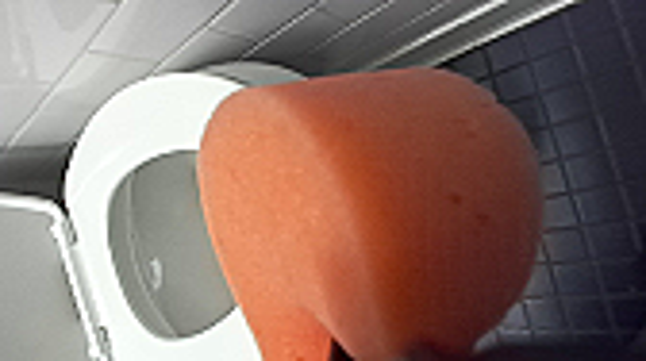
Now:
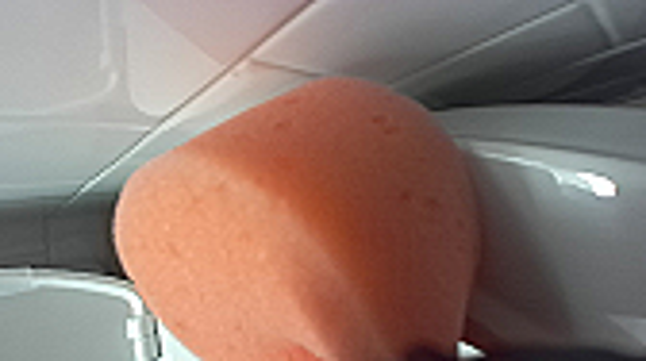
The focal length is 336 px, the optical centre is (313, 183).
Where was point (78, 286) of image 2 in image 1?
[13, 204]
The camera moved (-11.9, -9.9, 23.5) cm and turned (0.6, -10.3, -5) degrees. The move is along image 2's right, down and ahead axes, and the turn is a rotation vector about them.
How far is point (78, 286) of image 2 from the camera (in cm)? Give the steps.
Match in image 1: (13, 204)
Lens distortion: small
Corrected for the turn = (13, 204) rotated by (-0.6, 10.3, 5) degrees = (107, 184)
Disparity in y = 184 − 286 = -102 px
Pixels from centre = 184 − 183 = 1 px
Depth = (focal length × move down − pixels from centre × move ahead) ÷ disparity = (336 × (-9.9) − 1 × 23.5) ÷ (-102) = (-3326.4 − 23.5) ÷ (-102) = -3349.9 ÷ (-102) = 32.8 cm
